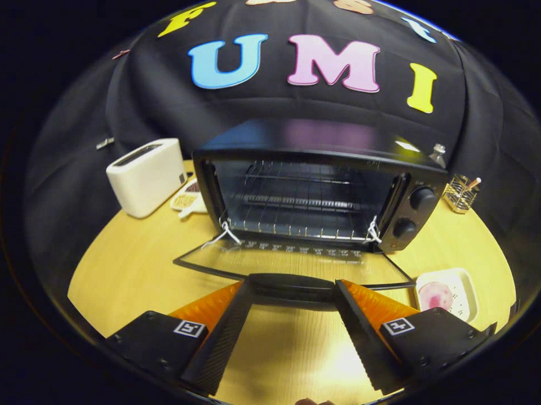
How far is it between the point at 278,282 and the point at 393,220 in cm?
18.6

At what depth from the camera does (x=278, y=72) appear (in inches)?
20.60

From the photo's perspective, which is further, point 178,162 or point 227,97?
point 227,97

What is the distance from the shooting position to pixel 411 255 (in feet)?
0.830

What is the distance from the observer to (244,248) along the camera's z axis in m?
0.306

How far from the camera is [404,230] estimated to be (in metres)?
0.209

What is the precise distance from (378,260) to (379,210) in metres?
0.107

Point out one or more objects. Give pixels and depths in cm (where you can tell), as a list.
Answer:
- door handle (292,286): 13.7 cm
- white toaster (146,175): 35.9 cm
- wooden table (123,270)
- white tray (447,293)

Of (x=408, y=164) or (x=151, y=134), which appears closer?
(x=408, y=164)

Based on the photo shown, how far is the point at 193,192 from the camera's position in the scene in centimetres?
47.1

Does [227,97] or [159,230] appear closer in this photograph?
[159,230]

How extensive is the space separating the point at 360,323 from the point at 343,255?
0.224 meters

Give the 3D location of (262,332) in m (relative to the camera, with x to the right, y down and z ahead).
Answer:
(-0.016, 0.186, 0.177)

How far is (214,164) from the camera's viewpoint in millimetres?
231

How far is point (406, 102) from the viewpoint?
0.511 m

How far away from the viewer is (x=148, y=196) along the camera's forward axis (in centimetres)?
38.1

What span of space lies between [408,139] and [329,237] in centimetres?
74.7

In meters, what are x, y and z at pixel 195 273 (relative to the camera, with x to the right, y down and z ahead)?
(-0.126, 0.130, 0.262)
